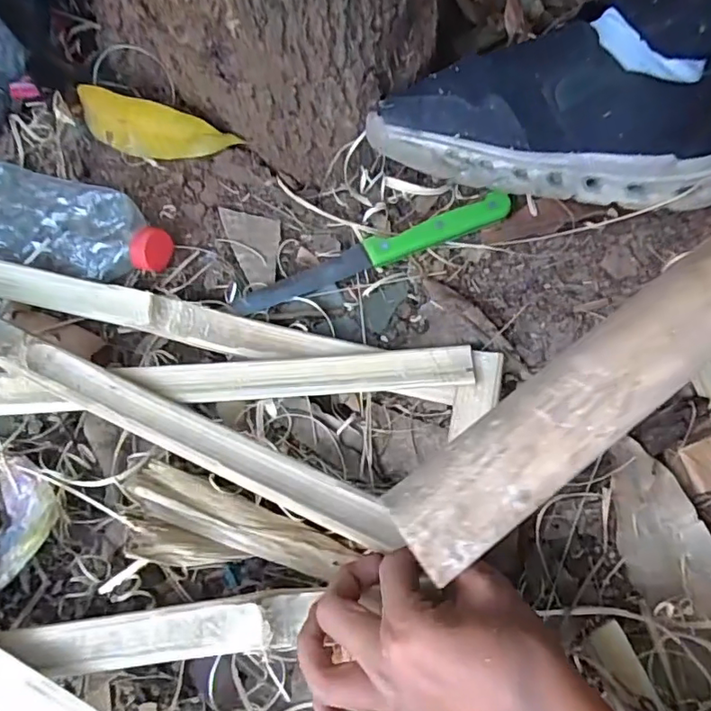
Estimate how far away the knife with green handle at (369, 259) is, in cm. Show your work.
Opposite edges: (229, 308), (511, 202)
Physical size ≈ 22.6 cm
Size in pixels = √((511 − 229)² + (308 − 202)²) = 301 px
Focal length ≈ 560 px
Depth = focal length × physical size ÷ size in pixels = 560 × 22.6 ÷ 301 = 42.0 cm
